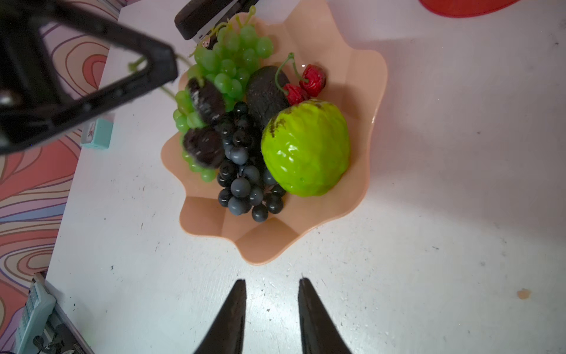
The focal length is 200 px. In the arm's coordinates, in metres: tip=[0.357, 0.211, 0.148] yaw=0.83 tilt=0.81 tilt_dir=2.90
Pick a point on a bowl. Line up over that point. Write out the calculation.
Bowl: at (266, 245)
Going straight down, the gripper lands at: (326, 253)
Offset right in the picture ≈ -0.042 m
Offset up in the picture ≈ 0.010 m
Picture right, in the arm's axes = (cos(yaw), sin(yaw)) = (cos(0.83), sin(0.83)) = (0.675, 0.738)
Picture up, in the arm's axes = (-sin(yaw), cos(yaw)) = (-0.738, 0.675)
Move = offset right · picture right + offset up · picture up = -0.042 · (0.675, 0.738) + 0.010 · (-0.738, 0.675) = (-0.036, -0.024) m
Goal = tip + move = (0.357, 0.211) + (-0.036, -0.024) = (0.321, 0.187) m
Distance to move = √((-0.036)² + (-0.024)²) = 0.043 m
Lined up already (within 0.02 m)? 0.043 ≥ 0.02, so no
